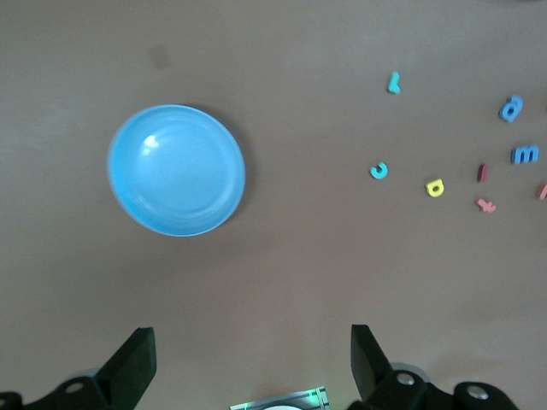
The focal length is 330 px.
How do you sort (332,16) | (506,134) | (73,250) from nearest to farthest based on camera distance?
1. (332,16)
2. (506,134)
3. (73,250)

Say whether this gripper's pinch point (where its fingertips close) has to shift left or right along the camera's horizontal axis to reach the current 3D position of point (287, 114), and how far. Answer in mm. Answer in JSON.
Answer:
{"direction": "right", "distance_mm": 27}

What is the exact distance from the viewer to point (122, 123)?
1.592ft

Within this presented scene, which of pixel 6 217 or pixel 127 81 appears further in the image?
pixel 6 217

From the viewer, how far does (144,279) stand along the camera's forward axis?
563mm

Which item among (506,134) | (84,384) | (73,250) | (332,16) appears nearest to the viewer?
(84,384)

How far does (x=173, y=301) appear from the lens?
577 mm

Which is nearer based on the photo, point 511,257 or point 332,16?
point 332,16

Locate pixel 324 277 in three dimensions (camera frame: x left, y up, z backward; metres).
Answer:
(-0.083, -0.118, -0.572)

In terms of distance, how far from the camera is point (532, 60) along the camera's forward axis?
1.568 feet

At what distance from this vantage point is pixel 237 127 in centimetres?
49.3

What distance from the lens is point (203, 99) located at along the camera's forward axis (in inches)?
18.86

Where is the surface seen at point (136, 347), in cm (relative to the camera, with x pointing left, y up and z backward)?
(5.5, -5.5, -13.0)

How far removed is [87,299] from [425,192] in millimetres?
598

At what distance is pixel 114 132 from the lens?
1.605 feet

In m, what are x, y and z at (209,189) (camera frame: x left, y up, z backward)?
(0.103, 0.030, -0.513)

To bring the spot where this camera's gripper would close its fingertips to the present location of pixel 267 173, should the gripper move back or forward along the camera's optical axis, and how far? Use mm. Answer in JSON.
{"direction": "forward", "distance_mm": 351}

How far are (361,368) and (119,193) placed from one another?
0.458 metres

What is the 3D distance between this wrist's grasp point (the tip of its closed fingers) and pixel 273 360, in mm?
509

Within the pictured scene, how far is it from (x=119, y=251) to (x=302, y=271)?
1.007ft

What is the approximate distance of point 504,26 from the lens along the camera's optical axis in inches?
18.25

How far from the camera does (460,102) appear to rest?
1.614ft

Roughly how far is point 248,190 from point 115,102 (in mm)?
230

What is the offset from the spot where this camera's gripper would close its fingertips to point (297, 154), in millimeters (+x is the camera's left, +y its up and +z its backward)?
(-42, 146, -344)

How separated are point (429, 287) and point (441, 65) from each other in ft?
1.201

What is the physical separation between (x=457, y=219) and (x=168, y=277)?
0.495 meters

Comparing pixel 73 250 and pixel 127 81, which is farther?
pixel 73 250
